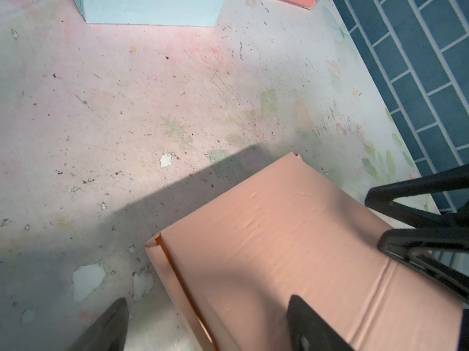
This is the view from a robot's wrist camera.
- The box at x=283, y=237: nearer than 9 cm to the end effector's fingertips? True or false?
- True.
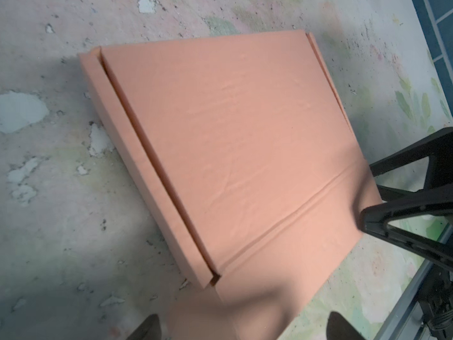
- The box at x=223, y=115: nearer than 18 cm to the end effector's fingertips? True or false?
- True.
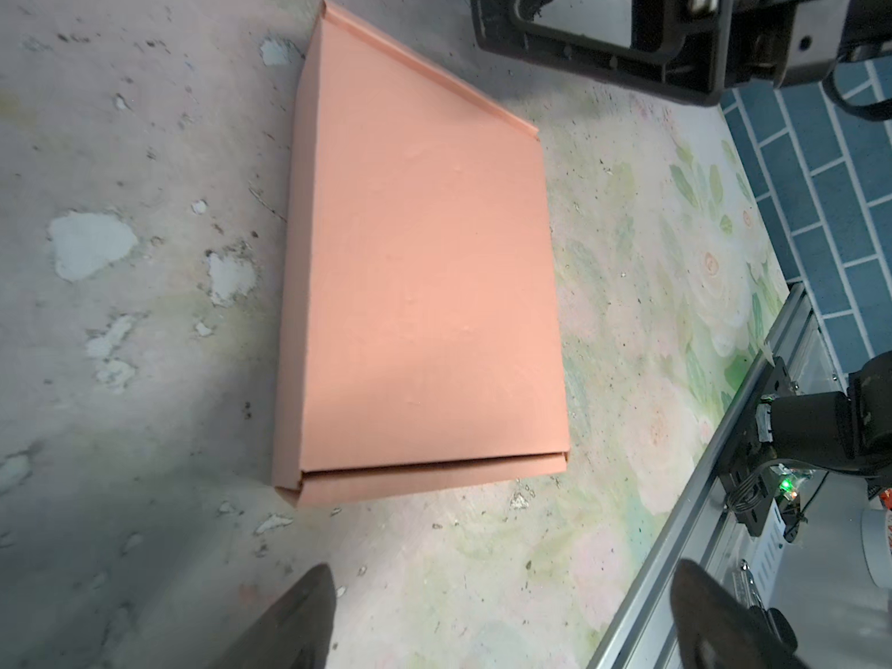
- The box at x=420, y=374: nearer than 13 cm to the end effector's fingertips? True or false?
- True.
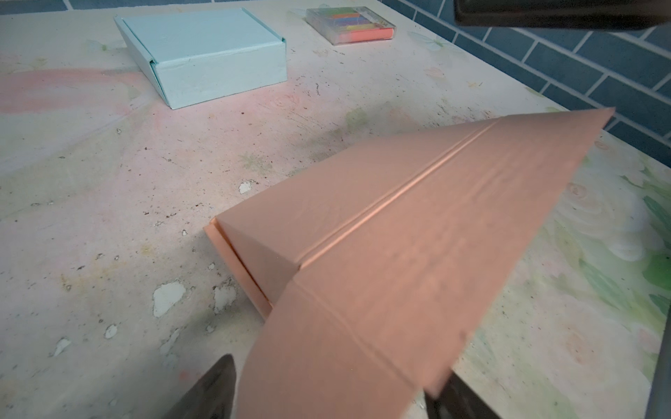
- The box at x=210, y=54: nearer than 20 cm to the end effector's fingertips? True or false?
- False.
